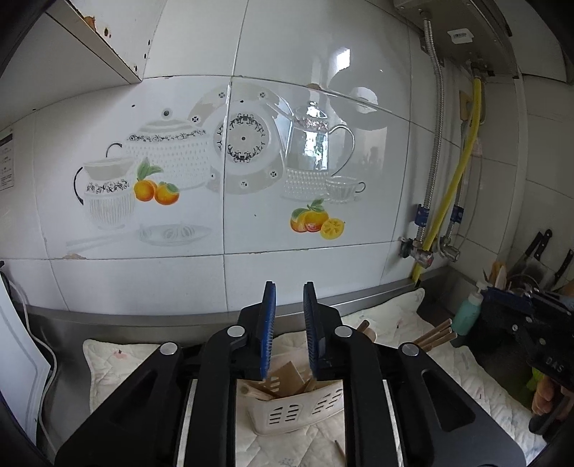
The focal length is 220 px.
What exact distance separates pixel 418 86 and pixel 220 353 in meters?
0.52

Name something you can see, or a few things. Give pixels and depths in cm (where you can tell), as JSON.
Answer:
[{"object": "quilted mat", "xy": [118, 373]}, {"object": "white slotted utensil holder", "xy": [298, 409], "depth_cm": 20.9}, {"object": "tiled wall", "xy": [251, 179], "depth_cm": 29.2}]

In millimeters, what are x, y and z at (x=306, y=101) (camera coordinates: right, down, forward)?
(25, -187, 277)

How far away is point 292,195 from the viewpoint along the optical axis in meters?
0.32

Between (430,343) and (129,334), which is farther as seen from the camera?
(129,334)

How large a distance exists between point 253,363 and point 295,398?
0.614 ft

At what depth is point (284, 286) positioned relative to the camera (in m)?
0.38

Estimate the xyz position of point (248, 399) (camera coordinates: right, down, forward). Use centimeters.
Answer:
(-4.5, 18.6, 19.1)

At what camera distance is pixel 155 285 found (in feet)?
0.96

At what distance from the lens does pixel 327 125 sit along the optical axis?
0.30 m

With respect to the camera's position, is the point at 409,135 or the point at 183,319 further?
the point at 409,135

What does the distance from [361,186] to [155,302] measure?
39.5 cm

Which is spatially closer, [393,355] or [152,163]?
[393,355]

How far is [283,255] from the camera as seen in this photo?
1.156ft

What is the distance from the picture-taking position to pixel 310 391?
0.646ft

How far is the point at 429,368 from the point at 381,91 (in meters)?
0.41

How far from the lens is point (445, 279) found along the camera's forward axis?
0.56 metres

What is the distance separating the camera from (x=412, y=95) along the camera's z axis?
32.9 centimetres
